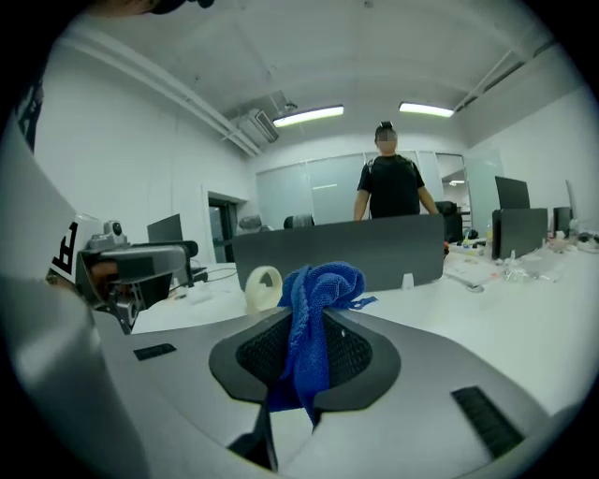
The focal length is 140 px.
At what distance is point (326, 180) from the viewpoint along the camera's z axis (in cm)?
259.1

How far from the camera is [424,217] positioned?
389mm

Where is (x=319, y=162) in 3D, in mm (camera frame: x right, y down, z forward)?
(267, -1477, 2564)

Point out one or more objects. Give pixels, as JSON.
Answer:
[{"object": "cloth", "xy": [314, 327]}]

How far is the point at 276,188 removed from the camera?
9.213ft

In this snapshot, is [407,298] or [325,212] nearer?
[407,298]

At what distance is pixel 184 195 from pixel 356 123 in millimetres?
3212

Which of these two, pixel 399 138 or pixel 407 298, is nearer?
pixel 407 298

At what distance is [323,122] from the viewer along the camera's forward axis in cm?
240.5

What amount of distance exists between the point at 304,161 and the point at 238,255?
103.47 inches

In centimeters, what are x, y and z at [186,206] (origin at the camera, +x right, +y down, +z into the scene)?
(-155.4, -41.3, 150.5)

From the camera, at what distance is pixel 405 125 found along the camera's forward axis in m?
2.06

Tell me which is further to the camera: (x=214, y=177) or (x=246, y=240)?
(x=214, y=177)

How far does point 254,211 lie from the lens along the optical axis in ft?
9.74

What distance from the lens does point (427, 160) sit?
209.7 centimetres

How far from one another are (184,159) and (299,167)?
1.98m

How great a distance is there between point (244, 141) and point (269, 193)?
44.04 inches

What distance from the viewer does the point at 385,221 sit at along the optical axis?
0.42 metres
